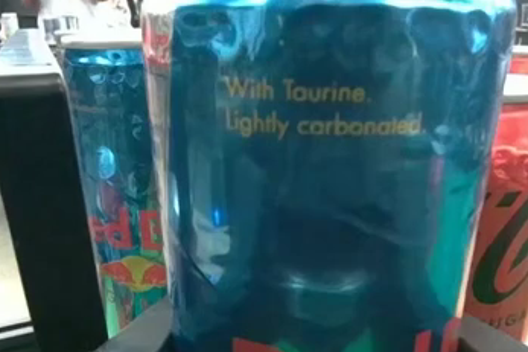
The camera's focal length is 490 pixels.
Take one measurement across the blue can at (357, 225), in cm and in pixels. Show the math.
Physical span ≈ 4.2 cm
Edges: (165, 225), (475, 225)
Span in the image = 475 - 165 = 310 px
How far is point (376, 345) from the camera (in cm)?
6.4
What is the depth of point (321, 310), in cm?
6.1
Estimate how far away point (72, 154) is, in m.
0.067
